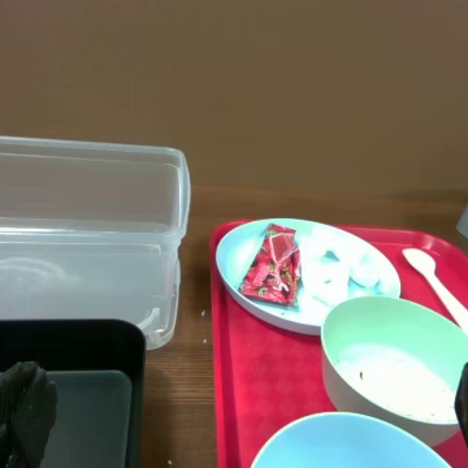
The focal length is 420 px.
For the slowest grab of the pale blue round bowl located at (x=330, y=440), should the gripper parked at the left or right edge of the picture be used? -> Left.
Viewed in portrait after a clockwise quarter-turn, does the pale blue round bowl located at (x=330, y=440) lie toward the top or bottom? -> Bottom.
